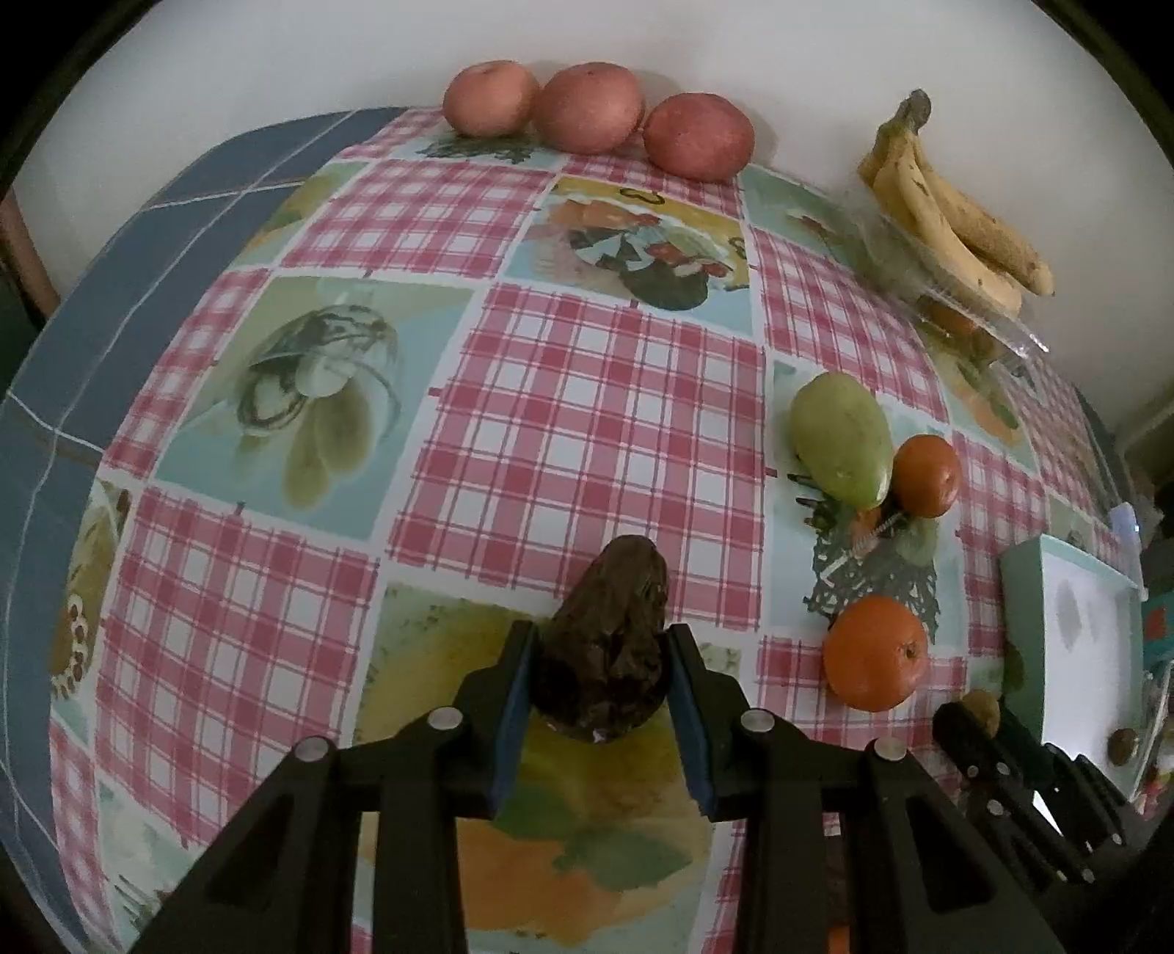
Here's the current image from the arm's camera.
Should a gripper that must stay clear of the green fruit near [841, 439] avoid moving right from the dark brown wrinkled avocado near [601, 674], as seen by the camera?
yes
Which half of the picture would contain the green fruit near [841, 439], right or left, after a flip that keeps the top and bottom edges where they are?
left
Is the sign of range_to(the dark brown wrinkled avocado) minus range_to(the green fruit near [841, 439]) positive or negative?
negative
